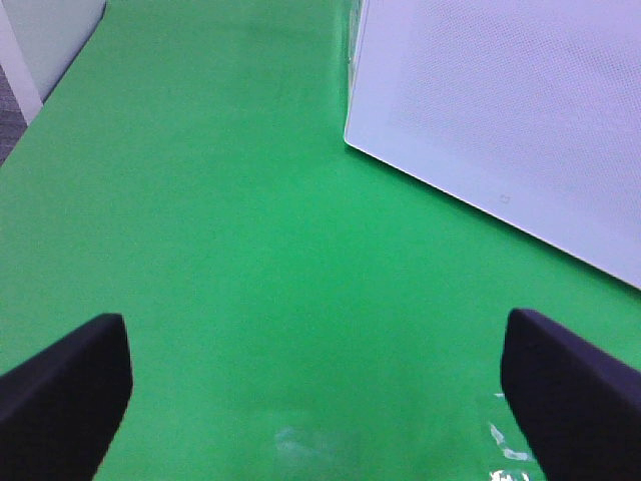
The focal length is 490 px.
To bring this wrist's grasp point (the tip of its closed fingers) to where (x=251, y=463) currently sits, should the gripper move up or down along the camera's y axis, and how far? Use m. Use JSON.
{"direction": "down", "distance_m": 0.132}

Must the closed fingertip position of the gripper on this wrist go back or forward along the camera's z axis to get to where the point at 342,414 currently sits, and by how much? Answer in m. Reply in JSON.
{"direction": "forward", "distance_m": 0.238}

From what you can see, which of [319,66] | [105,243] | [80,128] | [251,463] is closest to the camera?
[251,463]

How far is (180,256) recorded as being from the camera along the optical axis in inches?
17.28

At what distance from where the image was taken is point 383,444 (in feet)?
1.141

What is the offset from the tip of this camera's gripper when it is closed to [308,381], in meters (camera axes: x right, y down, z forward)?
(-0.007, 0.091, 0.252)

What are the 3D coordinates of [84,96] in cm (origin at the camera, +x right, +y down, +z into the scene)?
(-26.9, -14.0, 57.4)

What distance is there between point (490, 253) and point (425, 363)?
0.134 meters

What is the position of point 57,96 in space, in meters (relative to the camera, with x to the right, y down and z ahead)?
(-0.298, -0.139, 0.571)

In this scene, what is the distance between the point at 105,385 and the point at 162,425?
0.270 metres

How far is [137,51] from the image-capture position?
639 mm

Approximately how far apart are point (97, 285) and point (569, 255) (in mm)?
422

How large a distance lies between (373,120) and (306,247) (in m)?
0.140

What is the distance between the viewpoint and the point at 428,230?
47.7cm

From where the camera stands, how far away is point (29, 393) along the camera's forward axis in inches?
3.22

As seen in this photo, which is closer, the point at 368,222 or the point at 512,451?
the point at 512,451

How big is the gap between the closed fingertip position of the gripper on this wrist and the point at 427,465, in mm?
270

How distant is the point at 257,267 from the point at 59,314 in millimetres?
160

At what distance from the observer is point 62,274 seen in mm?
419

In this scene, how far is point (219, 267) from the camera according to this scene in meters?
0.434

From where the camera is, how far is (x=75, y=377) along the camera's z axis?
95 mm

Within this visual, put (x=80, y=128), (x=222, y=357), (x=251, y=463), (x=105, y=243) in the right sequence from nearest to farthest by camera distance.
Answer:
1. (x=251, y=463)
2. (x=222, y=357)
3. (x=105, y=243)
4. (x=80, y=128)

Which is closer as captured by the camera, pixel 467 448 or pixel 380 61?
pixel 467 448

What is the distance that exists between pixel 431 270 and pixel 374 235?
0.201 ft

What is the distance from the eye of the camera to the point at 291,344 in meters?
0.391

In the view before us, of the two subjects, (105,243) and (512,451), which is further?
(105,243)

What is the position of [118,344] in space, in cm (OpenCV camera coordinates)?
(-4.6, 2.9, 11.4)
